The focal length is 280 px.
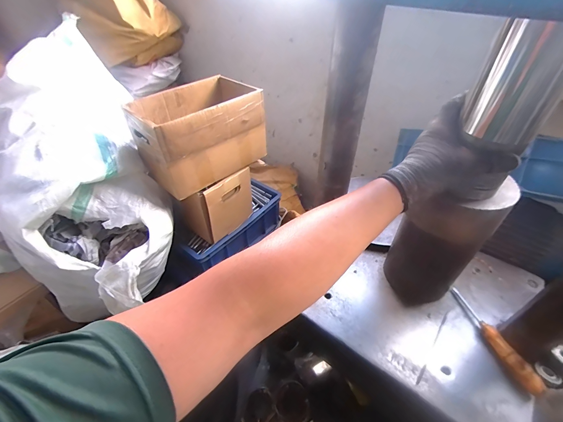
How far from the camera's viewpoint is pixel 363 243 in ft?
1.08

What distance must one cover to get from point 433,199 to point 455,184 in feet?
0.12

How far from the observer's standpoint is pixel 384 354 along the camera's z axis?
47.4 cm

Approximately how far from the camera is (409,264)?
0.52 meters

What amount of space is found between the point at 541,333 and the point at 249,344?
45.6 centimetres

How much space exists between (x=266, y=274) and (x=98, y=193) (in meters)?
0.58

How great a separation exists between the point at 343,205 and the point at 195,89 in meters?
0.64

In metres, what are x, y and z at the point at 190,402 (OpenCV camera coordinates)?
(-0.076, 0.160, 0.231)

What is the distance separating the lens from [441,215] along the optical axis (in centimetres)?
41.2

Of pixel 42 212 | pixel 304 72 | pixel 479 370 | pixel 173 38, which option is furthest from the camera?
pixel 173 38

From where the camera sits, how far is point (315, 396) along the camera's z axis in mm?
744

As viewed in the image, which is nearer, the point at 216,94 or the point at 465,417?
the point at 465,417

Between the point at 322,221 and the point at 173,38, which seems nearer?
the point at 322,221

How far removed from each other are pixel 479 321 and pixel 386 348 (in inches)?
7.49

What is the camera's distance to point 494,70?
1.043 feet

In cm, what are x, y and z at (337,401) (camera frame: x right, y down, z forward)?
(14.6, 49.6, 72.3)

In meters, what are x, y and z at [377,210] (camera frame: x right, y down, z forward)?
(0.115, -0.001, 0.333)

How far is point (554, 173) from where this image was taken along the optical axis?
55.6 cm

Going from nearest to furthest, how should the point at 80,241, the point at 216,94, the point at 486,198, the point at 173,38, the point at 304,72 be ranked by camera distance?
the point at 486,198, the point at 80,241, the point at 216,94, the point at 304,72, the point at 173,38

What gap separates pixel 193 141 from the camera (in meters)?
0.64

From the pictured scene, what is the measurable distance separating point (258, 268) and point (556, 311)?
1.462 ft

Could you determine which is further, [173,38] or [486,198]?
[173,38]

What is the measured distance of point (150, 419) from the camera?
197 millimetres
